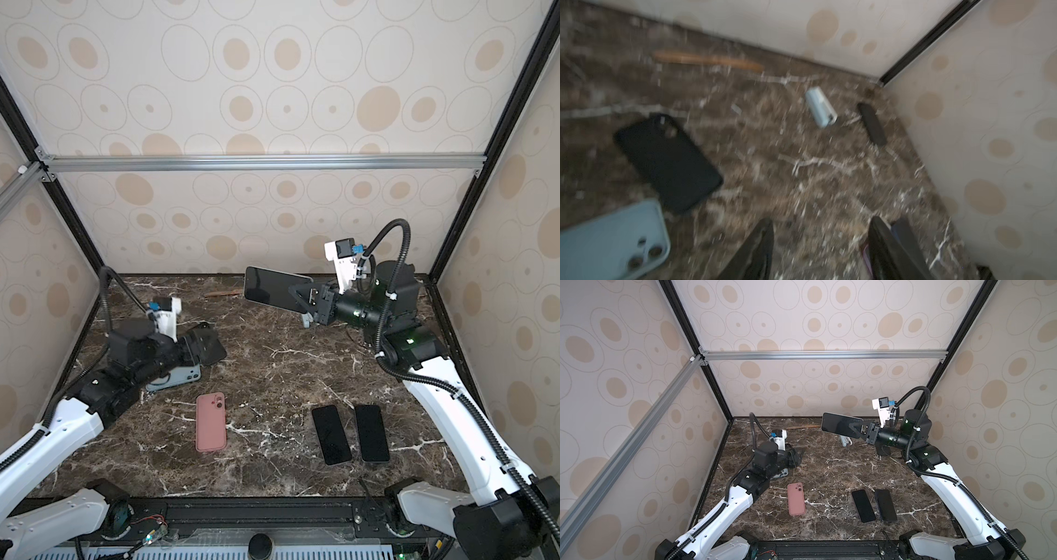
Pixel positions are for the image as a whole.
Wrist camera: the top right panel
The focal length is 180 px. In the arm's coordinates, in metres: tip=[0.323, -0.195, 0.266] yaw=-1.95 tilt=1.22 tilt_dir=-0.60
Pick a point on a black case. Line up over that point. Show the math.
Black case: pixel (667, 161)
Spot straight below the gripper: (723, 268)
Error right in the picture: about -0.116 m
Error up in the picture: about 0.116 m
Picture right, in the arm's axes = (cos(yaw), sin(yaw)) = (cos(-1.95), sin(-1.95)) = (-0.370, -0.929)
Picture up, in the arm's axes = (-sin(yaw), cos(yaw)) = (0.929, -0.370)
Move = error right * picture right + error up * picture up = -0.116 * (-0.370, -0.929) + 0.116 * (0.929, -0.370) = (0.151, 0.065) m
Target = tip + move = (0.323, -0.195) + (0.151, 0.065) = (0.474, -0.130) m
Length of the move = sqrt(0.151^2 + 0.065^2) = 0.164 m
Lined up already (within 0.02 m)? 0.164 >= 0.02, so no
